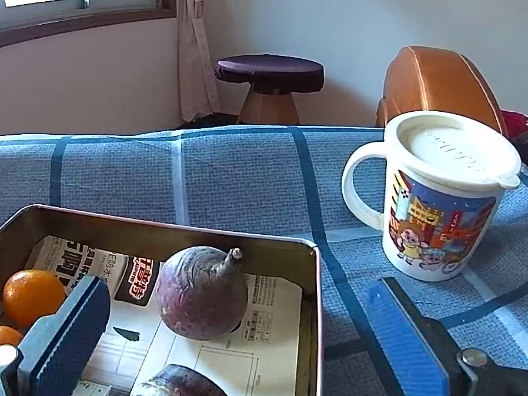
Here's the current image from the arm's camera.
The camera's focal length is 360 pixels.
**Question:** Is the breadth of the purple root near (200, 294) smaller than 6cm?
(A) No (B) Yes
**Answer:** (B) Yes

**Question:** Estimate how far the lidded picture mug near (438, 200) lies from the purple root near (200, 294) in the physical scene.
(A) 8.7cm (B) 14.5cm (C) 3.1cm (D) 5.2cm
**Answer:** (B) 14.5cm

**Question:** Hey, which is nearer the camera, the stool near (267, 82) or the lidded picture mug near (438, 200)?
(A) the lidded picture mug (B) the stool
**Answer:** (A) the lidded picture mug

